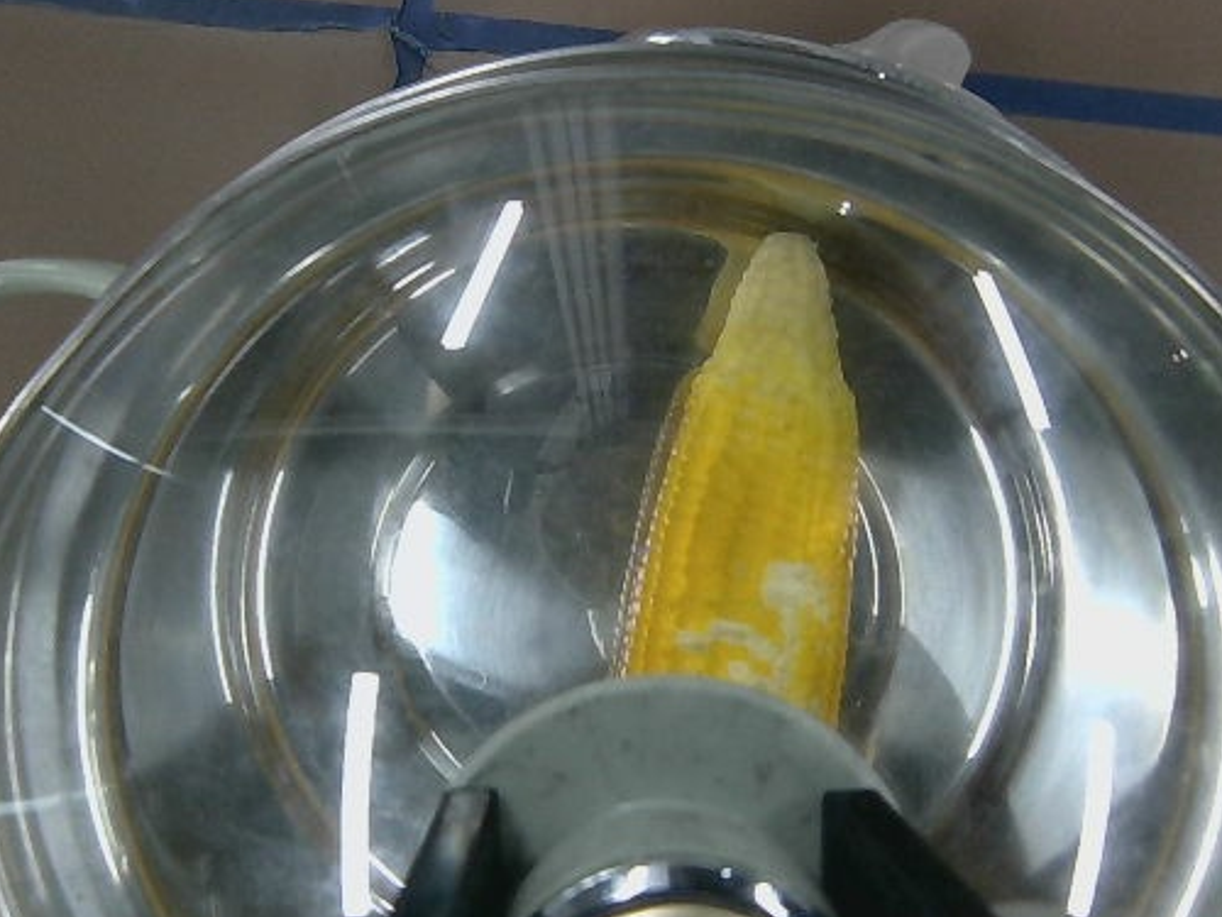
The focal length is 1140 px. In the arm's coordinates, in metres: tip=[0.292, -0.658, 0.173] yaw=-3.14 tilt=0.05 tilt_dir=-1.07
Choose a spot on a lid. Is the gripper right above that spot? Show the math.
Lid: pixel (292, 531)
Where the gripper would land: (660, 844)
Error right in the picture ≈ -0.083 m
Error up in the picture ≈ 0.029 m
Picture right, in the arm's axes = (cos(yaw), sin(yaw)) = (cos(-3.14), sin(-3.14)) = (-1.000, -0.002)
Picture up, in the arm's axes = (-sin(yaw), cos(yaw)) = (0.002, -1.000)
Move = error right * picture right + error up * picture up = -0.083 * (-1.000, -0.002) + 0.029 * (0.002, -1.000) = (0.083, -0.029) m
New position = tip + move = (0.292, -0.658) + (0.083, -0.029) = (0.375, -0.687) m
Length of the move = sqrt(0.083^2 + (-0.029)^2) = 0.088 m
Lined up (within 0.02 m)? 0.088 >= 0.02, so no
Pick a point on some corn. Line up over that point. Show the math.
Corn: pixel (736, 580)
Where the gripper would land: (660, 844)
Error right in the picture ≈ 0.019 m
Error up in the picture ≈ 0.022 m
Picture right, in the arm's axes = (cos(yaw), sin(yaw)) = (cos(-3.14), sin(-3.14)) = (-1.000, -0.002)
Picture up, in the arm's axes = (-sin(yaw), cos(yaw)) = (0.002, -1.000)
Move = error right * picture right + error up * picture up = 0.019 * (-1.000, -0.002) + 0.022 * (0.002, -1.000) = (-0.019, -0.022) m
New position = tip + move = (0.292, -0.658) + (-0.019, -0.022) = (0.273, -0.680) m
Length of the move = sqrt((-0.019)^2 + (-0.022)^2) = 0.029 m
Lined up already (within 0.02 m)? 0.029 >= 0.02, so no
